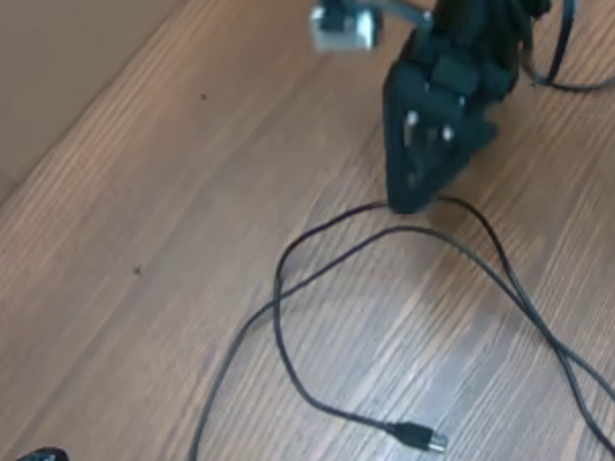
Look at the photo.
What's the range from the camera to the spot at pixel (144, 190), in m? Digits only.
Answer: 0.644
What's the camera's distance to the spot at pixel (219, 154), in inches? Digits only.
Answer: 25.4
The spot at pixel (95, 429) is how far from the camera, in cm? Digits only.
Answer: 56.2
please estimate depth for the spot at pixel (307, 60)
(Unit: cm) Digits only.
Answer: 66.9
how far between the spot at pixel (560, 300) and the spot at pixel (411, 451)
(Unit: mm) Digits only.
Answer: 173
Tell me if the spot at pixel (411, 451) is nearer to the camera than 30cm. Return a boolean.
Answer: False
